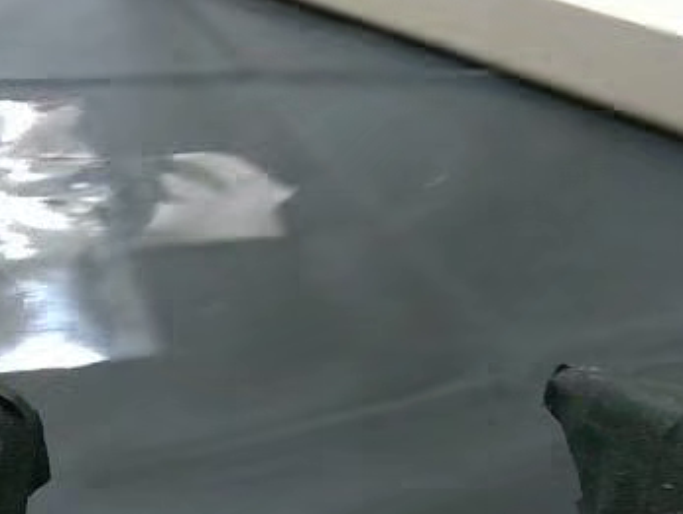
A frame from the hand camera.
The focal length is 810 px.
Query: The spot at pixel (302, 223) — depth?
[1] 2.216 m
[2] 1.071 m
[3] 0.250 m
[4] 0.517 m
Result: 3
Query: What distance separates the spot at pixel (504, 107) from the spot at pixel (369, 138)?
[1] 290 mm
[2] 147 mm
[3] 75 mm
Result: 3
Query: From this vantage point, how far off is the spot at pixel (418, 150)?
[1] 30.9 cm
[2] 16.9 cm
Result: 1
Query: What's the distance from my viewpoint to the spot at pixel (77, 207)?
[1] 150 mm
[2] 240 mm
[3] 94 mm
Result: 2
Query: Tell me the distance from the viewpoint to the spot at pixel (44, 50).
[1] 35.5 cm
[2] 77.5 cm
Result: 1
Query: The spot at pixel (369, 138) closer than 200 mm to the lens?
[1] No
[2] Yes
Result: 1
